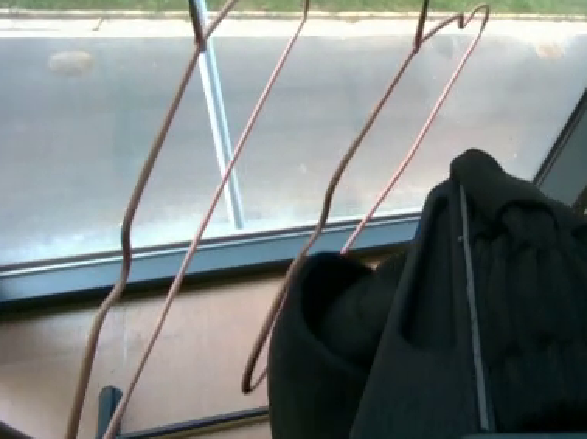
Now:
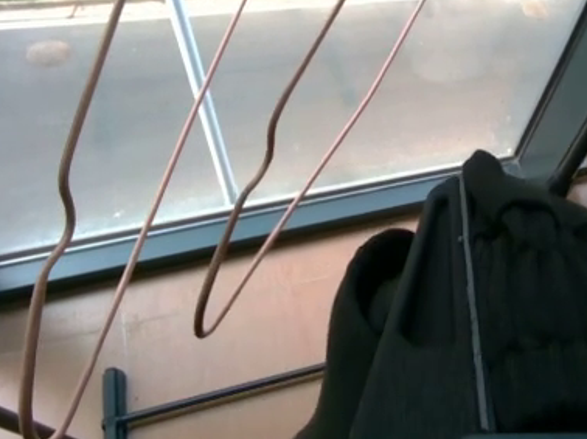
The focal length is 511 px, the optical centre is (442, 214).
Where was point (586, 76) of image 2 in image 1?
out of view
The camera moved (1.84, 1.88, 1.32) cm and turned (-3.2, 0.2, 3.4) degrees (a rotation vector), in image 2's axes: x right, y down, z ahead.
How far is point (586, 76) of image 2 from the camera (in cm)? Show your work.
Same point in image 1: out of view, so can't triangulate
Estimated depth ≈ 73.4 cm
